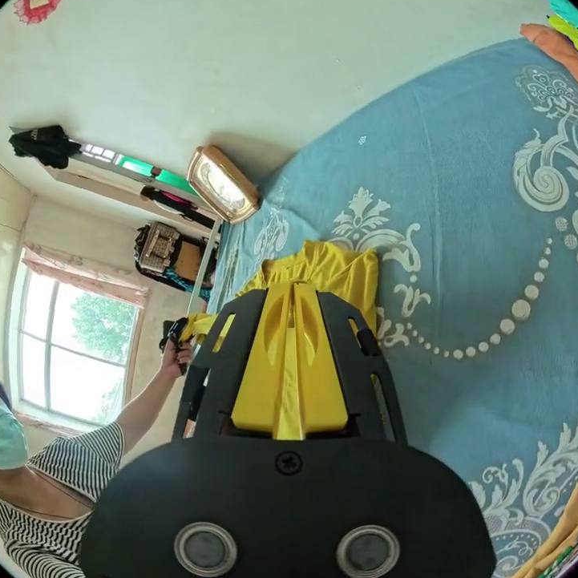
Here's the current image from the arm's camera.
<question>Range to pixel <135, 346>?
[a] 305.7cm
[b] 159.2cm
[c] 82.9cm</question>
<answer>a</answer>
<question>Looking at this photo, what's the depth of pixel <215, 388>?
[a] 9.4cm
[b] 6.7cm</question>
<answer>b</answer>
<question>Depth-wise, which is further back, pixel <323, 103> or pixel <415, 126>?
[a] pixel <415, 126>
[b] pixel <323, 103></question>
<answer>b</answer>
